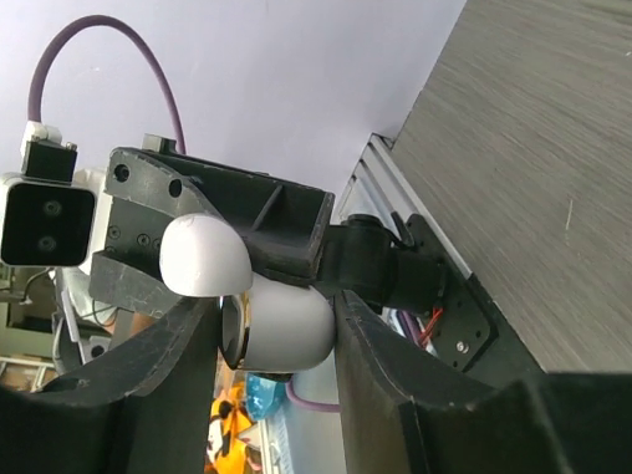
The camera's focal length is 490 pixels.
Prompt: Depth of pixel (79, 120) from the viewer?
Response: Approx. 65.3 centimetres

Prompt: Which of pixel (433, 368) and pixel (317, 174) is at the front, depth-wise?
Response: Pixel (433, 368)

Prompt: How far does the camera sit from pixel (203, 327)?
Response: Approx. 11.0 centimetres

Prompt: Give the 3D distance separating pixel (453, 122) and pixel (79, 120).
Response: Approx. 49.3 centimetres

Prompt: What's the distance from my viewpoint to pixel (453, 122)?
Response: Approx. 56.3 centimetres

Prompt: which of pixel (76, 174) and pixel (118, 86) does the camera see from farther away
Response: Pixel (118, 86)

